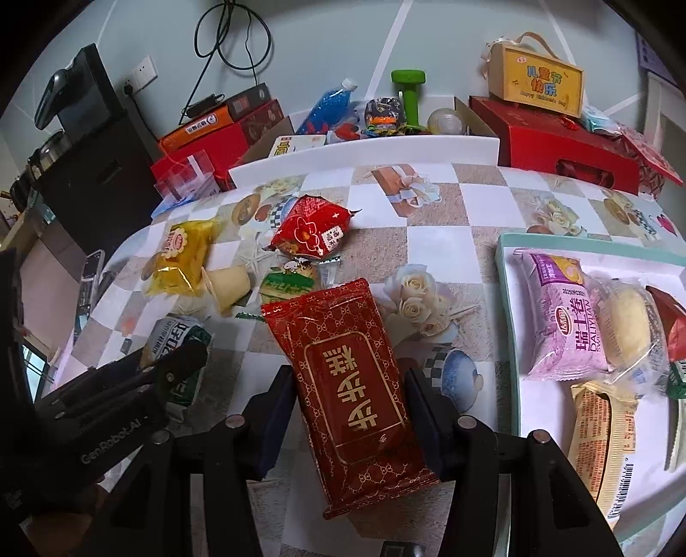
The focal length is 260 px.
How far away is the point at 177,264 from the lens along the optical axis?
0.760ft

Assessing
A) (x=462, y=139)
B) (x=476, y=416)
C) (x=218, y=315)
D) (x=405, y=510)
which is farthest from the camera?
(x=462, y=139)

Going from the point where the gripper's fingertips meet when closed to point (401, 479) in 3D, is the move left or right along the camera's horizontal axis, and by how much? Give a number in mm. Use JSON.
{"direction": "right", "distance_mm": 21}

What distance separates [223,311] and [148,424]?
0.529ft

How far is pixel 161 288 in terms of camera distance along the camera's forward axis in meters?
0.23

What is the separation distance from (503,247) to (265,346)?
0.639 ft

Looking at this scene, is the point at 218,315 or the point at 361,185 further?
the point at 361,185

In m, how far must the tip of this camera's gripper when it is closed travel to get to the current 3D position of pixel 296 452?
0.07

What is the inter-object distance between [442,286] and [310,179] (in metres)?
0.21

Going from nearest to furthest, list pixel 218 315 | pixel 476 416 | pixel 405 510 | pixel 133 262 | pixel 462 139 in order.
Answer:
1. pixel 405 510
2. pixel 476 416
3. pixel 218 315
4. pixel 462 139
5. pixel 133 262

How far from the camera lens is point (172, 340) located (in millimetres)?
142

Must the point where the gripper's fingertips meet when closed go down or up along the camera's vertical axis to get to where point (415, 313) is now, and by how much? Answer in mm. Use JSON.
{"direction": "up", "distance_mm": 28}

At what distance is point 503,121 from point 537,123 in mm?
80

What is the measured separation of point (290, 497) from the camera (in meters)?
0.13

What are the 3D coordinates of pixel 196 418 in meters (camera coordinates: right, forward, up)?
(-0.119, 0.168, -0.091)

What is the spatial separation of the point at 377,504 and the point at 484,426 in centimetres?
9.1

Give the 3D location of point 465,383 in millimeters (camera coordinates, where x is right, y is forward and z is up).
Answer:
(75, 149, -51)

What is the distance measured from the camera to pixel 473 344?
16.4 cm

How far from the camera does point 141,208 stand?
0.48 metres

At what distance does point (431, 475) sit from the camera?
91 millimetres

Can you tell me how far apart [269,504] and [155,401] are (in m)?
0.10

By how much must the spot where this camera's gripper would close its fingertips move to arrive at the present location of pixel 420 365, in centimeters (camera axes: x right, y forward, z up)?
(4.6, 3.4, -0.4)

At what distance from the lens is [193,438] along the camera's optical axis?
0.07m

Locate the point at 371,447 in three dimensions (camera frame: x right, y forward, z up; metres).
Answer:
(0.010, 0.097, -0.060)

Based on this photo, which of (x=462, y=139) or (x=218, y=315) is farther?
(x=462, y=139)

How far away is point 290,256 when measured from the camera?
0.21m

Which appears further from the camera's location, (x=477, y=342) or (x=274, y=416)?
(x=477, y=342)
